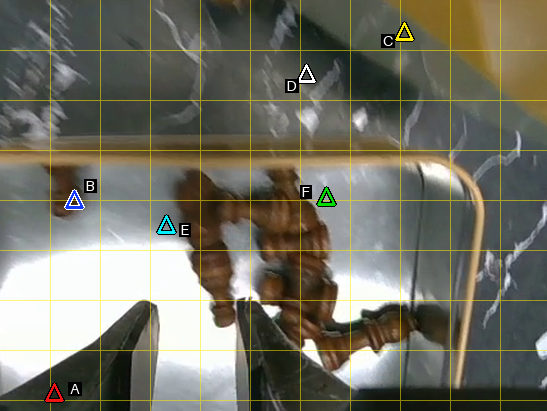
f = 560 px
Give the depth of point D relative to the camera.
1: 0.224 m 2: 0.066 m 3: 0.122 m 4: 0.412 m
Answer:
1
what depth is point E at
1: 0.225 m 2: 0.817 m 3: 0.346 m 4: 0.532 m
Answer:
1
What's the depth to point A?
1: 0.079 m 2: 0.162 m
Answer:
1
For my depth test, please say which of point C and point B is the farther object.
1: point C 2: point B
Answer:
2
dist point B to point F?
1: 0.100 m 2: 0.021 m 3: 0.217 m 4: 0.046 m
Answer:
1
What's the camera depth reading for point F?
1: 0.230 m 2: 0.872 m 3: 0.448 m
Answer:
1
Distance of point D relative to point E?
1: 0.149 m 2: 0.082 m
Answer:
2
